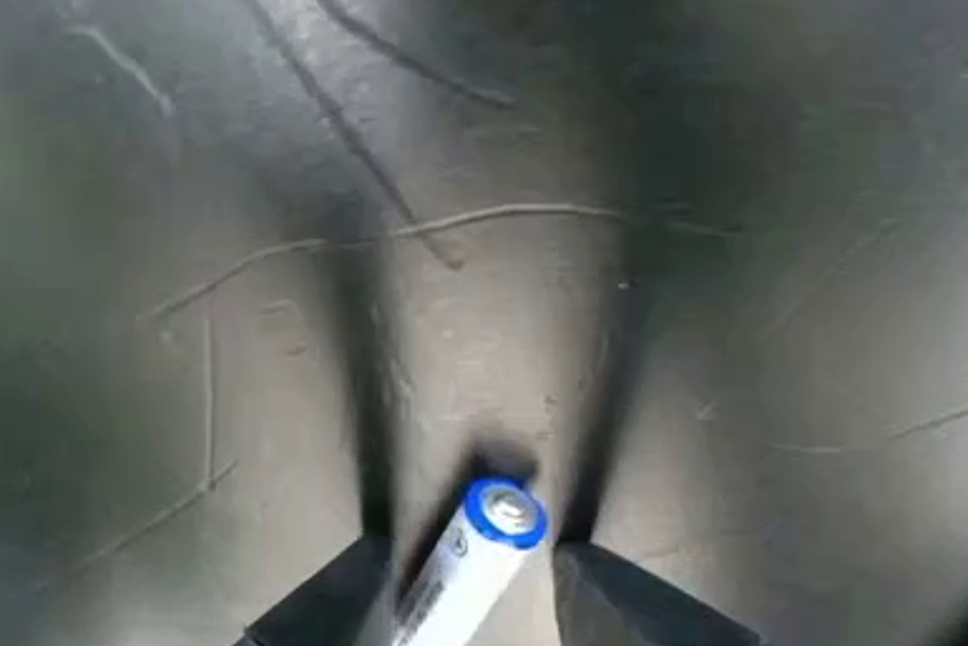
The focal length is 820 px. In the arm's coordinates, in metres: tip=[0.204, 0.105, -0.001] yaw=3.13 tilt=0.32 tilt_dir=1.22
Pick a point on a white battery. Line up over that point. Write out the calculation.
White battery: at (456, 574)
Going straight down, the gripper lands at: (479, 580)
Gap right in the image: about -0.003 m
Gap up in the image: about 0.004 m
Image right, in the arm's axes = (cos(yaw), sin(yaw)) = (cos(3.13), sin(3.13)) = (-1.000, 0.012)
Image up, in the arm's axes = (-sin(yaw), cos(yaw)) = (-0.012, -1.000)
Move = gap right * image right + gap up * image up = -0.003 * (-1.000, 0.012) + 0.004 * (-0.012, -1.000) = (0.003, -0.004) m
New position = tip + move = (0.204, 0.105) + (0.003, -0.004) = (0.207, 0.101) m
Length of the move = sqrt(0.003^2 + (-0.004)^2) = 0.005 m
Lined up to begin with (within 0.02 m)? 0.005 < 0.02, so yes
